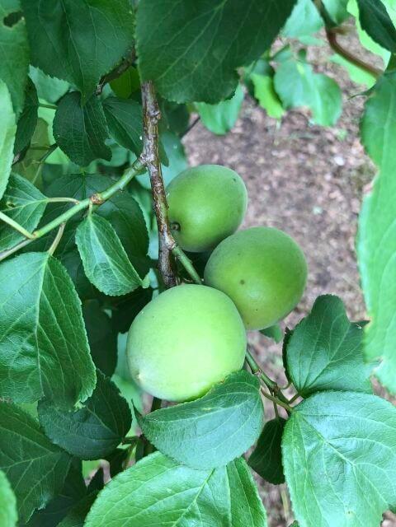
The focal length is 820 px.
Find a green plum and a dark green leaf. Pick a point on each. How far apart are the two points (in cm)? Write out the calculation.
Green plum: pixel (186, 342), depth ≈ 27.2 cm
Dark green leaf: pixel (209, 423), depth ≈ 27.2 cm
Offset in the image plane ≈ 2.8 cm
Depth offset = 27.2 − 27.2 = 0.0 cm
Total distance = √(offset in the image plane² + depth offset²) = √(2.8² + 0.0²) = 2.8 cm
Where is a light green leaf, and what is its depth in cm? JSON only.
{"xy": [179, 496], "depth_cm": 27.6}
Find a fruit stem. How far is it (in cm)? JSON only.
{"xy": [186, 263], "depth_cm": 29.9}
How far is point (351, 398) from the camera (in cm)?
28.9
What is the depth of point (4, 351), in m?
0.270
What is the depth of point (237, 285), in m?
0.305
